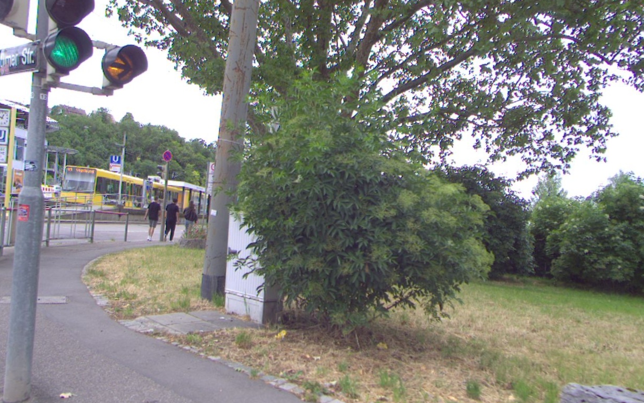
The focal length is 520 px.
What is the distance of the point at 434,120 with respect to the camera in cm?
616

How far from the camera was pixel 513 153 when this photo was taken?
21210 millimetres

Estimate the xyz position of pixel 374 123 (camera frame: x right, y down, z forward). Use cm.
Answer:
(51, -73, 517)

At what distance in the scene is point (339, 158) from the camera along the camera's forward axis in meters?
4.95

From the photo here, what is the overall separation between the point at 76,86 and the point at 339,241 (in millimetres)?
2560

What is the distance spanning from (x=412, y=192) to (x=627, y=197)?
1688cm

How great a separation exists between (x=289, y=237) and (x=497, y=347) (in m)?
3.46

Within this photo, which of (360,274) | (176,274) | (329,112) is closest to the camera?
(360,274)

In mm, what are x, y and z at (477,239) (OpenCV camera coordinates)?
(1670, 398, 5608)

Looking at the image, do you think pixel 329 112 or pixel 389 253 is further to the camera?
pixel 329 112

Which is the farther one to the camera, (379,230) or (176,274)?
(176,274)

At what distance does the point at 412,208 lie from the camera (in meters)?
4.93

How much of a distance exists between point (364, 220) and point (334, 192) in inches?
15.1

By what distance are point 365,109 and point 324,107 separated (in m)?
0.43

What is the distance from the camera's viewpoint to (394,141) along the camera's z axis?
601 cm

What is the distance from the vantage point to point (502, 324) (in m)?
8.37

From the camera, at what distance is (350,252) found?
4.98 metres

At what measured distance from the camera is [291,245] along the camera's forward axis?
5.29 metres

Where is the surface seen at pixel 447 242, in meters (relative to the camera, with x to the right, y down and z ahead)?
(1.25, 0.39, 5.20)

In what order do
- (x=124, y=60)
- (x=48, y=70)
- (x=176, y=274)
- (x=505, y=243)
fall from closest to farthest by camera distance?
(x=48, y=70) → (x=124, y=60) → (x=176, y=274) → (x=505, y=243)

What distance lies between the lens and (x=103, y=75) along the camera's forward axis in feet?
11.7

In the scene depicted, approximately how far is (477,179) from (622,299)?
699 centimetres

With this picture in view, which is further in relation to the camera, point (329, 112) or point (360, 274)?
point (329, 112)
